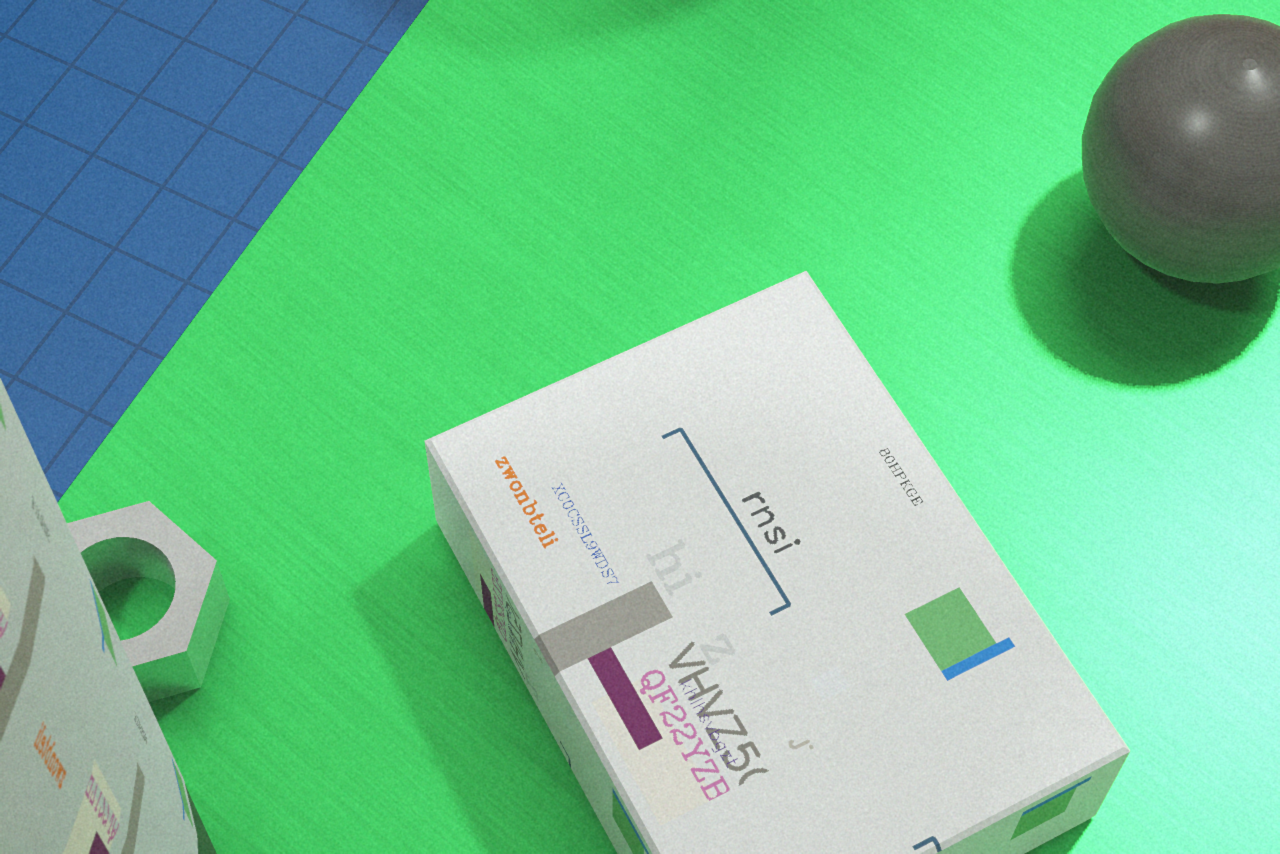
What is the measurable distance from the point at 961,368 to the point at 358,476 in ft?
0.32

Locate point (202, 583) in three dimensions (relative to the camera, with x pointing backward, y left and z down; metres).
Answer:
(-0.331, 0.064, 0.023)

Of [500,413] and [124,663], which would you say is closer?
[124,663]

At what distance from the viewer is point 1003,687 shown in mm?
310

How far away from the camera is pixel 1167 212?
348mm

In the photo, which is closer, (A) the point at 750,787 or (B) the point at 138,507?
(A) the point at 750,787

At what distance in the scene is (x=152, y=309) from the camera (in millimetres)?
370

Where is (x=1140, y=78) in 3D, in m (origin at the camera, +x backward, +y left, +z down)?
(-0.351, -0.078, -0.054)

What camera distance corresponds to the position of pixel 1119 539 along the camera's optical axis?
1.154ft

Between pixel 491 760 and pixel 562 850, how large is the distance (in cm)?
1.7

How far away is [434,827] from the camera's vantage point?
32.7cm

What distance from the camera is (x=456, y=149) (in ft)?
1.27

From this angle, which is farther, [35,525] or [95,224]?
[95,224]

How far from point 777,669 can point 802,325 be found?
0.184 feet

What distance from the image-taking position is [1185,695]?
339mm

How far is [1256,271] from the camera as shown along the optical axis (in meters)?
0.36

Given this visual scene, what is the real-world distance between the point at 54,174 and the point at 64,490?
6.1 centimetres

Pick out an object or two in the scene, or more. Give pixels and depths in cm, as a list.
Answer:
- ball [1191,149]: 34.3 cm
